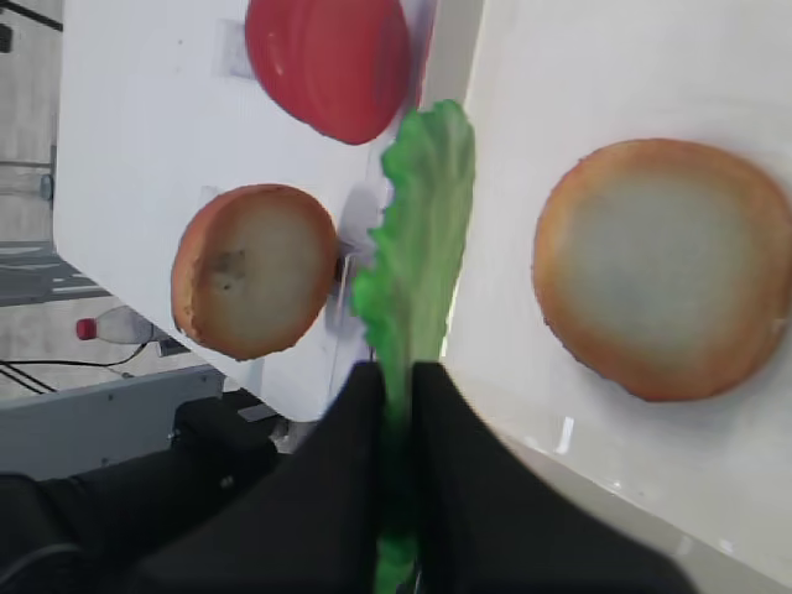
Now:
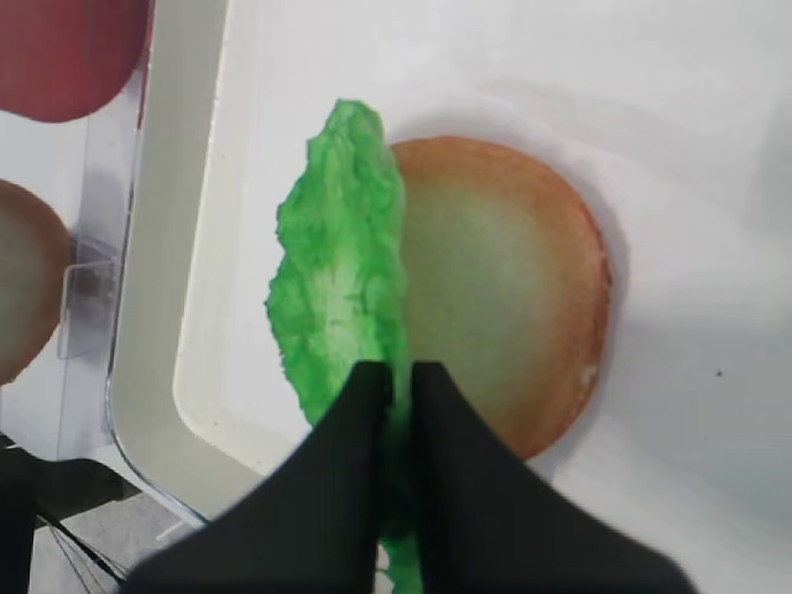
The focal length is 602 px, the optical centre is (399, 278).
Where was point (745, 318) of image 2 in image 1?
out of view
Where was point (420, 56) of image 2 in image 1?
[636, 81]
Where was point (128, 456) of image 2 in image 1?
hidden
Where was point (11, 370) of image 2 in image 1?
[293, 337]
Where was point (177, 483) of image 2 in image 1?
hidden
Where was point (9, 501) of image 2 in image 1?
[258, 457]
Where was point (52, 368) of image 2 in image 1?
[307, 343]
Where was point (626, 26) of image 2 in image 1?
out of view
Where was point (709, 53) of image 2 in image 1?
out of view
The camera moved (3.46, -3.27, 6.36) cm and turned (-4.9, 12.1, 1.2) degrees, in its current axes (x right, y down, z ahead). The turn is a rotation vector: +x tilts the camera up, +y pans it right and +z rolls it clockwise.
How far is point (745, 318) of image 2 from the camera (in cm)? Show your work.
Match in image 1: out of view, so can't triangulate
Depth ≈ 15.5 cm
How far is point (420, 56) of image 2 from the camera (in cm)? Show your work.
Match in image 1: (636, 81)
Lens distortion: small
Without the rotation = (636, 81) rotated by (4.9, -12.1, -1.2) degrees = (499, 32)
Parallax in x = 499 - 420 = 79 px
Pixels from centre = 499 - 399 = 100 px
Depth = (focal length × move right - pixels from centre × move ahead) / parallax = (602 × 3.46 - 100 × 6.36) / 79 = (2082.92 - 636) / 79 = 1446.92 / 79 = 18.3 cm
